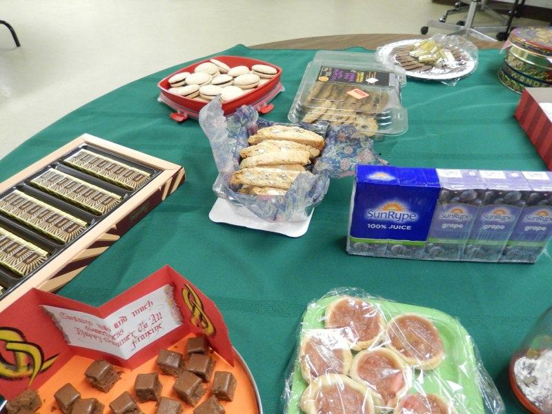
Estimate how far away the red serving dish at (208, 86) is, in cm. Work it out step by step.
Opposite edges: (157, 97), (282, 85)
Actual size ≈ 27.9 cm
Size in pixels = sqrt((282 - 157)^2 + (97 - 85)^2) = 126 px
Focal length ≈ 400 px
Depth = focal length * actual size / size in pixels = 400 * 27.9 / 126 = 88.6 cm
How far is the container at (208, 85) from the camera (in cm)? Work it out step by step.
Opposite edges: (158, 93), (281, 80)
Actual size ≈ 27.4 cm
Size in pixels = sqrt((281 - 158)^2 + (93 - 80)^2) = 124 px
Depth = focal length * actual size / size in pixels = 400 * 27.4 / 124 = 88.4 cm
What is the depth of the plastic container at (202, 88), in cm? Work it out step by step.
Opposite edges: (158, 95), (281, 82)
Actual size ≈ 27.6 cm
Size in pixels = sqrt((281 - 158)^2 + (95 - 82)^2) = 124 px
Depth = focal length * actual size / size in pixels = 400 * 27.6 / 124 = 89.0 cm
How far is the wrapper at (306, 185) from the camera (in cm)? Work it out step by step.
Opposite edges: (199, 123), (384, 161)
Actual size ≈ 29.8 cm
Size in pixels = sqrt((384 - 199)^2 + (161 - 123)^2) = 189 px
Depth = focal length * actual size / size in pixels = 400 * 29.8 / 189 = 63.1 cm
